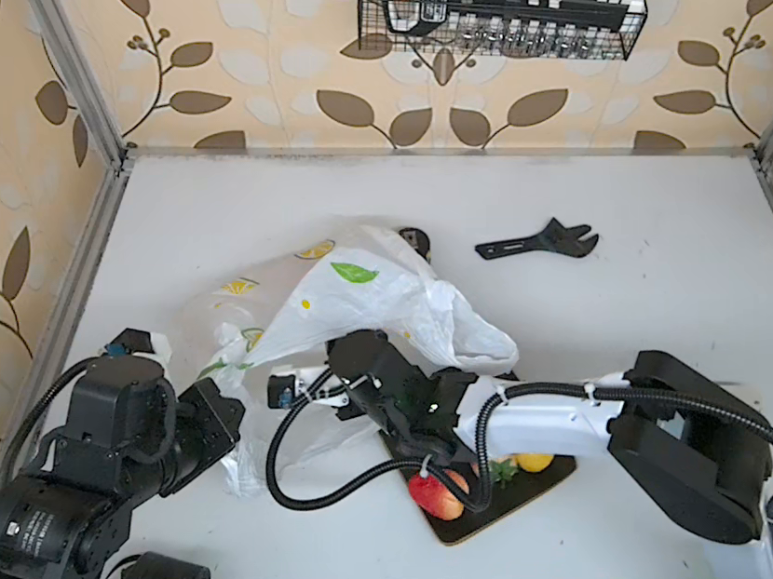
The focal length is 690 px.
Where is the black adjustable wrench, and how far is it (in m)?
(576, 241), 1.095 m
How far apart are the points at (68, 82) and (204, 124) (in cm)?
22.5
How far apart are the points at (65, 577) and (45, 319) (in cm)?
72.9
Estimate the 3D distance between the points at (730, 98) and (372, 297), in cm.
75.3
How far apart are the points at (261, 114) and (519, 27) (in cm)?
50.5
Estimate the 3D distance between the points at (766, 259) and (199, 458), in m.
0.917
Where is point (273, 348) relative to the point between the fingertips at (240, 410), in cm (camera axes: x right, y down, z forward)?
2.5, -5.5, 4.7
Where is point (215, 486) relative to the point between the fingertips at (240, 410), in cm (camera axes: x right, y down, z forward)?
-0.9, 5.5, -6.2
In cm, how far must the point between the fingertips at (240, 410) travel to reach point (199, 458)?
11.0
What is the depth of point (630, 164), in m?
1.235
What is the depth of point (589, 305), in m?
1.077
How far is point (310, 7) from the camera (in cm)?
103.5
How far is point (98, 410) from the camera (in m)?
0.490
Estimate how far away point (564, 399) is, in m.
0.570
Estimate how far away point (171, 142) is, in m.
1.265
